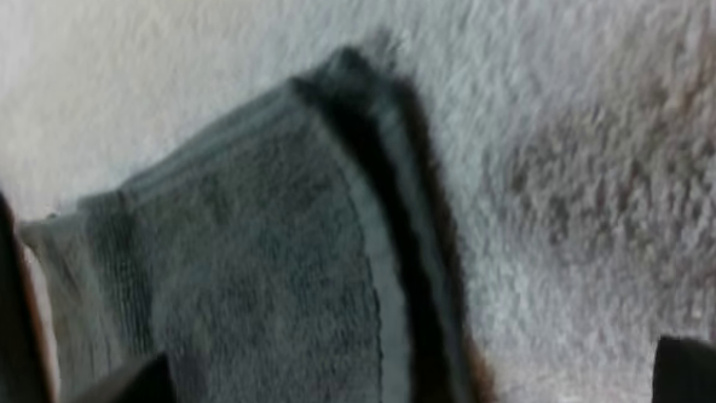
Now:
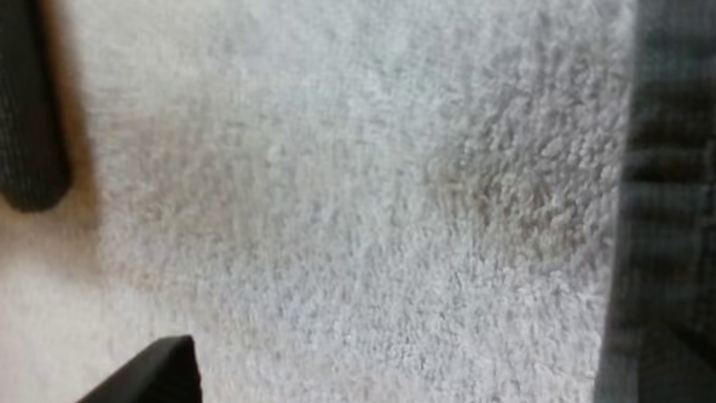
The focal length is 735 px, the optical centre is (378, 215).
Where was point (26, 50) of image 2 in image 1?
[9, 324]
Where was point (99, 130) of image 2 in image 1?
[53, 367]
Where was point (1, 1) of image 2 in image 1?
out of view
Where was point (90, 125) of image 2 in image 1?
[49, 364]
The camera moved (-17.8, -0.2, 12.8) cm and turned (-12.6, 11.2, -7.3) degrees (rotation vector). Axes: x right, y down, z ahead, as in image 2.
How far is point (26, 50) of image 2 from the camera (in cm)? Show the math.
In image 1: (9, 324)
Lens distortion: small
With the camera's turn undone = (9, 324) rotated by (12.6, -11.2, 7.3) degrees = (-195, 101)
Disparity in x = -195 - 26 = -221 px
Pixels from centre = -195 - 378 = -573 px
Depth = (focal length * move right - pixels from centre * move ahead) / disparity = (735 * (-17.8) - (-573) * 12.8) / (-221) = (-13083 - (-7334.4)) / (-221) = -5748.6 / (-221) = 26.0 cm
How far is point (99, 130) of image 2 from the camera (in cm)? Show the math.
In image 1: (53, 367)
Lens distortion: small
With the camera's turn undone = (53, 367) rotated by (12.6, -11.2, 7.3) degrees = (-139, 155)
Disparity in x = -139 - 99 = -238 px
Pixels from centre = -139 - 378 = -517 px
Depth = (focal length * move right - pixels from centre * move ahead) / disparity = (735 * (-17.8) - (-517) * 12.8) / (-238) = (-13083 - (-6617.6)) / (-238) = -6465.4 / (-238) = 27.2 cm
